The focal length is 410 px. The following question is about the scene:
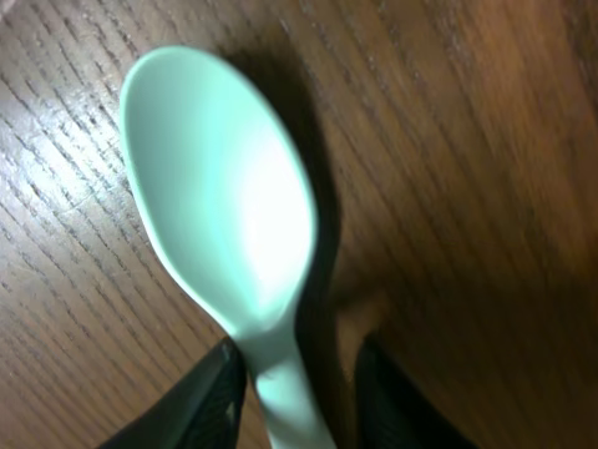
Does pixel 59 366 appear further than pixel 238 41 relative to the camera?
Yes

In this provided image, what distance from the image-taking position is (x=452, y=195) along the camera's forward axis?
0.257ft

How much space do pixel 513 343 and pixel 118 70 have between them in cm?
10.1

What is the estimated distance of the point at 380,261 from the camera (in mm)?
86

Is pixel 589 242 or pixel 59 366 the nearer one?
pixel 589 242

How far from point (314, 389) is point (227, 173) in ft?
0.194

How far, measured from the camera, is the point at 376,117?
0.075 m

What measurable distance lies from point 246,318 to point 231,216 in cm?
2.3

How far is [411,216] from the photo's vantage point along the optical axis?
8.1 cm

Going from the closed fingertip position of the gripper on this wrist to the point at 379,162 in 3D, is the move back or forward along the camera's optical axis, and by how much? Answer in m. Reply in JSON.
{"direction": "back", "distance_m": 0.017}

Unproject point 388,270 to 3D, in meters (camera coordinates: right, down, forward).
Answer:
(0.019, 0.010, 0.086)

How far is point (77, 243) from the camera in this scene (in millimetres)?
94

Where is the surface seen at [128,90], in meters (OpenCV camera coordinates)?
(-0.032, -0.026, 0.076)

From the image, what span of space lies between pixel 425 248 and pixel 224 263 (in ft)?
0.138

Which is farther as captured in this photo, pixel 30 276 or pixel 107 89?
pixel 30 276

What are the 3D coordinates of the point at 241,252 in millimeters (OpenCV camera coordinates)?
(-12, 6, 85)

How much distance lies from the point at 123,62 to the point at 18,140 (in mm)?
31

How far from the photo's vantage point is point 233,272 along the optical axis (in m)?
0.087

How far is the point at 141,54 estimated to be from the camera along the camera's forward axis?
0.247ft

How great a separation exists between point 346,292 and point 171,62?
0.191 feet

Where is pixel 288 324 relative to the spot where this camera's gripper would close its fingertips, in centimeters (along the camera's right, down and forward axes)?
(-0.1, -1.2, -0.6)

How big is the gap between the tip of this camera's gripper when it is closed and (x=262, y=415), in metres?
0.015

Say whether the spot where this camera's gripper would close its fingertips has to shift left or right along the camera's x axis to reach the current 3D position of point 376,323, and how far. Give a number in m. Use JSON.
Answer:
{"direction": "right", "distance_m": 0.019}

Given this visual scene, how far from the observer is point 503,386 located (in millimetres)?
95

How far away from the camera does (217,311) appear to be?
8.8 centimetres
